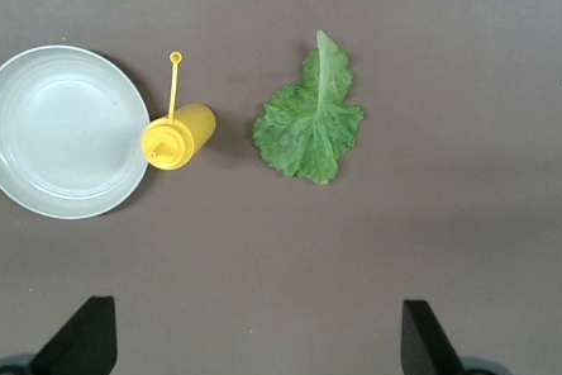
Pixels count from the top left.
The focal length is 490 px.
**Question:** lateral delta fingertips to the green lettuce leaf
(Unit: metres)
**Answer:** 0.033 meters to the right

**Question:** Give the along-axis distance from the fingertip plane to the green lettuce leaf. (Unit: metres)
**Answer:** roughly 0.394 meters

